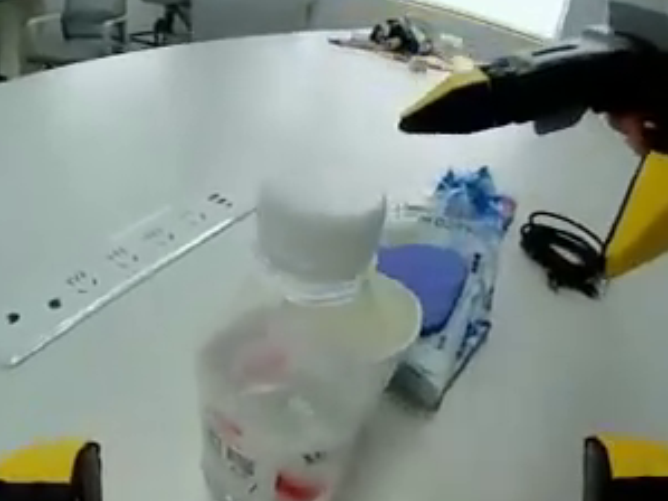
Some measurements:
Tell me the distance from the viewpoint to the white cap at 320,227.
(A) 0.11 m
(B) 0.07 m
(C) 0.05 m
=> A
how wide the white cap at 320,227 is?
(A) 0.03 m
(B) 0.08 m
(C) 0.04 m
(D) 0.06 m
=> A
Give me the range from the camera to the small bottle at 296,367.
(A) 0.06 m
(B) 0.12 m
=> B
